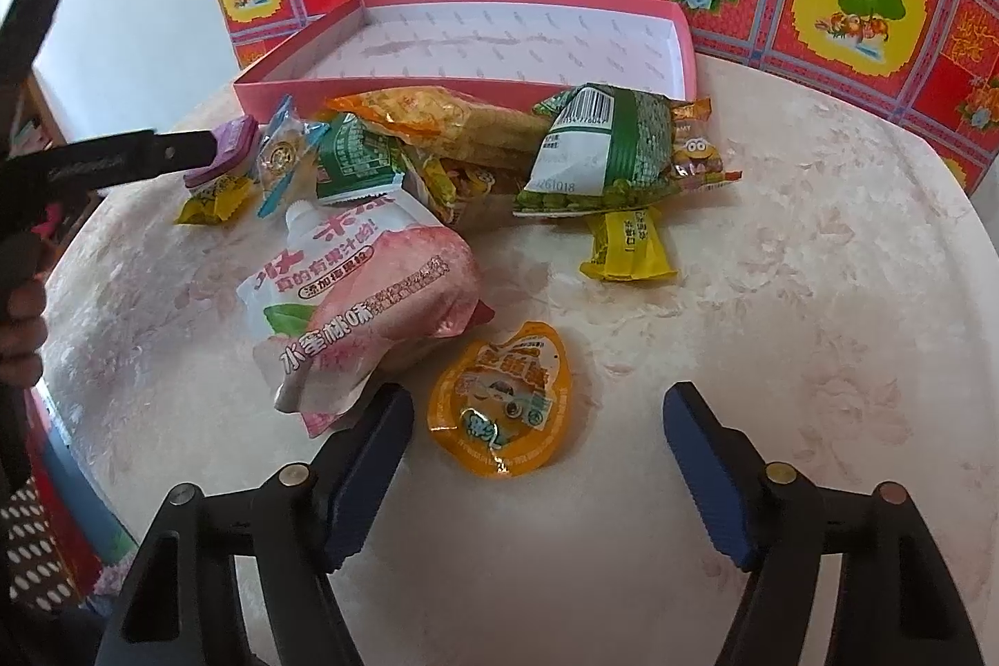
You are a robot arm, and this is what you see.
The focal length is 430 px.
[request] Looking at the orange pouch near [502, 401], how wide is it?
A: 39 mm
B: 4 mm
C: 19 mm
D: 9 mm
[reply] A
[request] Compare the depth of the pink peach pouch near [360, 311] and the purple tin. Which is farther?
A: the pink peach pouch
B: the purple tin
[reply] B
[request] Camera distance of the orange pouch near [502, 401]?
A: 104 mm
B: 62 mm
[reply] A
[request] So how far is the orange pouch near [502, 401] from the pink peach pouch near [360, 311]?
A: 43 mm
B: 22 mm
[reply] A
